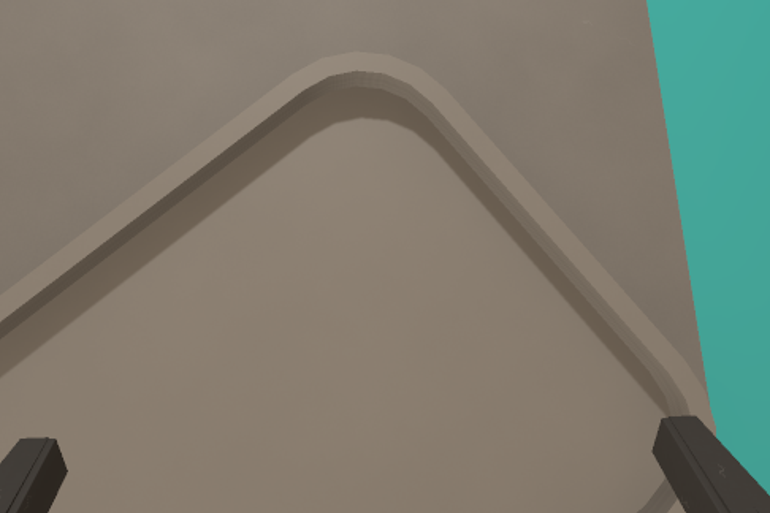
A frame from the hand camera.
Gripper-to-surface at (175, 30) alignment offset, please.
2.3 in to the left, 1.5 in up
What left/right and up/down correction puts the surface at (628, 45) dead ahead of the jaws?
3.7 in to the right, 1.3 in up
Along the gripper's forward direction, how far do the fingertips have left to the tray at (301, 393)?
2.7 in
